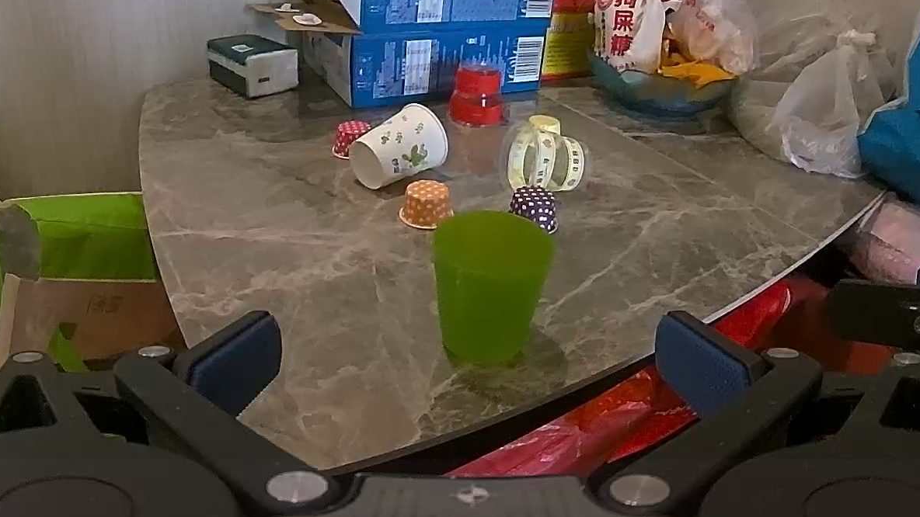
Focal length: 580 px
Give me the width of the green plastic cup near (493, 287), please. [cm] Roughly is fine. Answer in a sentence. In reality, the green plastic cup near (493, 287) is 6 cm wide.
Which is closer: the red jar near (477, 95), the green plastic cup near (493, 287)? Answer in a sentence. Of the red jar near (477, 95) and the green plastic cup near (493, 287), the shallower in depth is the green plastic cup.
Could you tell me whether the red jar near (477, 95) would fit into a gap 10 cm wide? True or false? True
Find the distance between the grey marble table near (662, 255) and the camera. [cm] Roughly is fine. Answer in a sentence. Looking through the camera, the grey marble table near (662, 255) is about 48 cm away.
